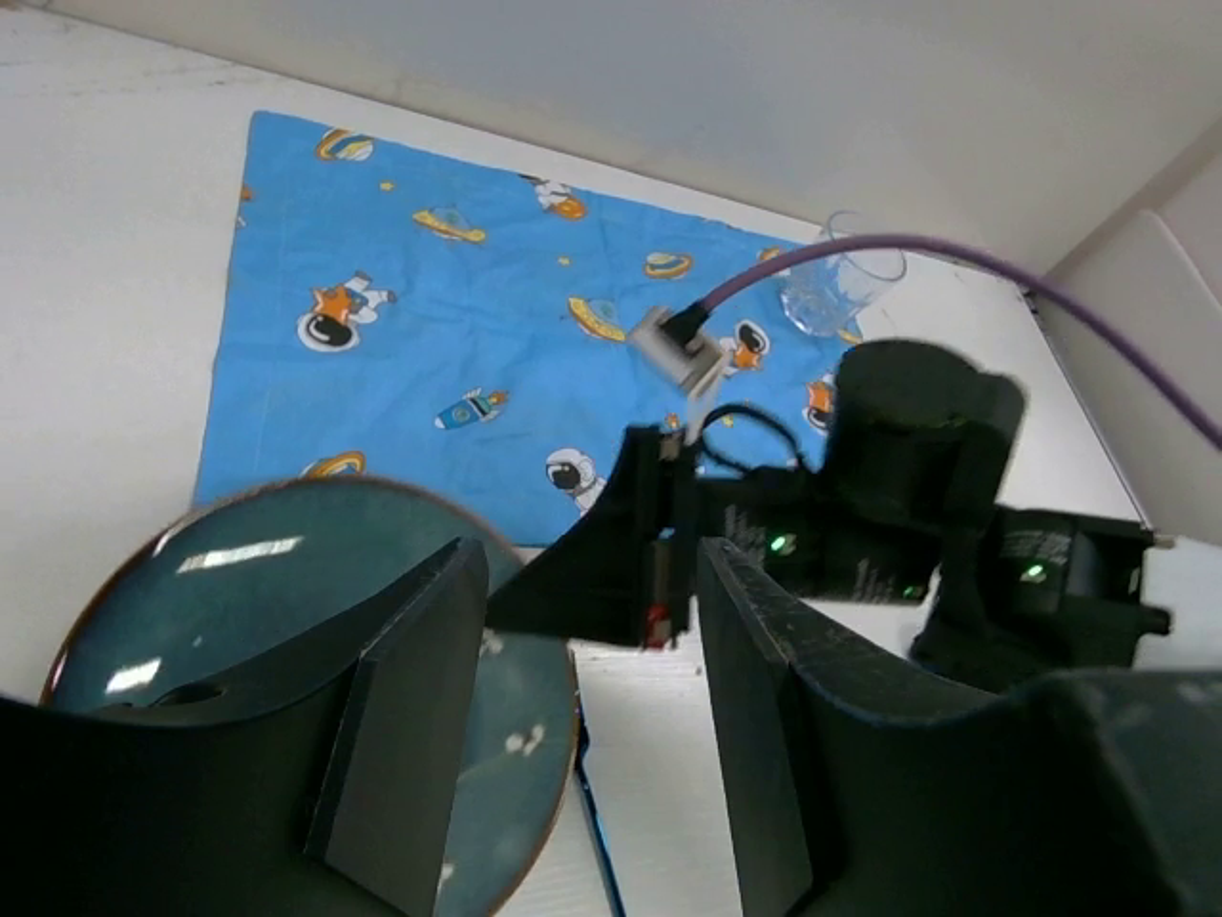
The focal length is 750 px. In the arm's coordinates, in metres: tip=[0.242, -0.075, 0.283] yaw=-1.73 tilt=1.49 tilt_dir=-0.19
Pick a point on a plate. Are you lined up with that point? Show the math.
Plate: pixel (270, 562)
Where the gripper would land if lowered straight down: (387, 801)
Offset right in the image ~ -0.080 m
Offset up in the image ~ 0.105 m
Image right, in the arm's axes = (cos(yaw), sin(yaw)) = (cos(-1.73), sin(-1.73)) = (-0.159, -0.987)
Image up, in the arm's axes = (-sin(yaw), cos(yaw)) = (0.987, -0.159)
Move = offset right * image right + offset up * image up = -0.080 * (-0.159, -0.987) + 0.105 * (0.987, -0.159) = (0.116, 0.062) m
New position = tip + move = (0.242, -0.075) + (0.116, 0.062) = (0.358, -0.013) m
Distance to move = sqrt(0.116**2 + 0.062**2) = 0.132 m
Lined up (within 0.02 m)? 0.132 >= 0.02, so no
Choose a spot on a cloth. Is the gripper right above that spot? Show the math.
Cloth: pixel (430, 310)
Where the gripper would land if lowered straight down: (387, 801)
Offset right in the image ~ -0.024 m, after correcting for the viewing angle (in raw pixels, the point is right of the landing spot)
Offset up in the image ~ 0.322 m
Image right, in the arm's axes = (cos(yaw), sin(yaw)) = (cos(-1.73), sin(-1.73)) = (-0.159, -0.987)
Image up, in the arm's axes = (-sin(yaw), cos(yaw)) = (0.987, -0.159)
Move = offset right * image right + offset up * image up = -0.024 * (-0.159, -0.987) + 0.322 * (0.987, -0.159) = (0.322, -0.028) m
New position = tip + move = (0.242, -0.075) + (0.322, -0.028) = (0.564, -0.103) m
Distance to move = sqrt(0.322**2 + (-0.028)**2) = 0.323 m
Lined up (within 0.02 m)? 0.323 >= 0.02, so no
